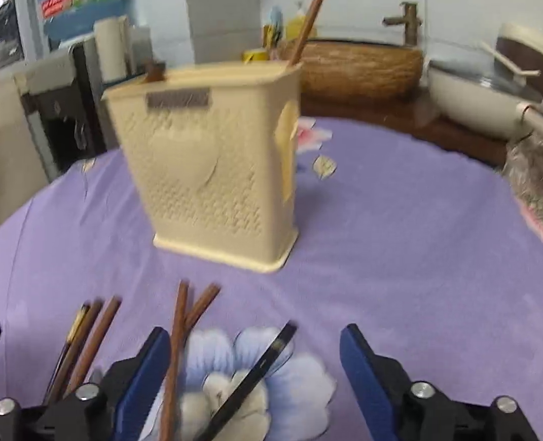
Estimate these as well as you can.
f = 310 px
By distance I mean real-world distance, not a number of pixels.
The direct distance between pixel (400, 179) and pixel (158, 286) works out to 30 centimeters.
The segment joining pixel (323, 265) and pixel (36, 183) has a length of 105 centimeters.
From pixel (360, 378) to pixel (62, 60) it is 88 centimeters.
